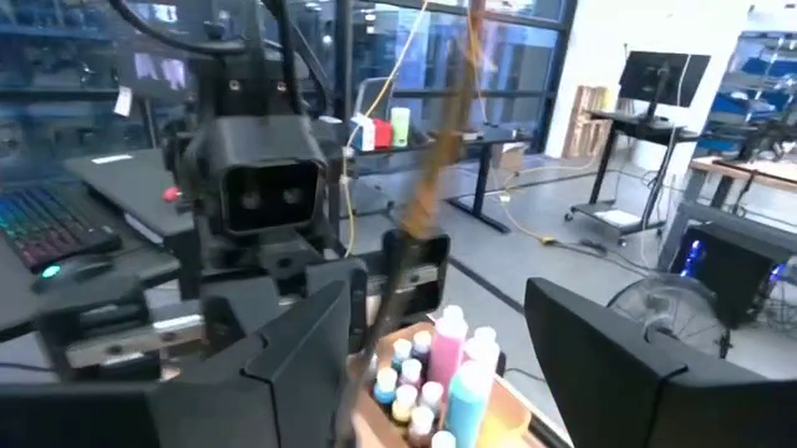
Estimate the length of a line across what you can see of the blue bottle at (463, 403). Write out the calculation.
Physical size ≈ 4.9 cm
Edges: (448, 401), (486, 408)
Size in pixels = sqrt((486 - 448)^2 + (408 - 401)^2) = 39 px
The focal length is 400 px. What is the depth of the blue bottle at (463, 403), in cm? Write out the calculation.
Depth = focal length * physical size / size in pixels = 400 * 4.9 / 39 = 50.3 cm
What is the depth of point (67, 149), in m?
2.939
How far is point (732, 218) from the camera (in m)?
2.369
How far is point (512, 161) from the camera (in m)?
4.627
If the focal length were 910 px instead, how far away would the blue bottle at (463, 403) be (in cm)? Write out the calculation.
Depth = focal length * physical size / size in pixels = 910 * 4.9 / 39 = 114.3 cm
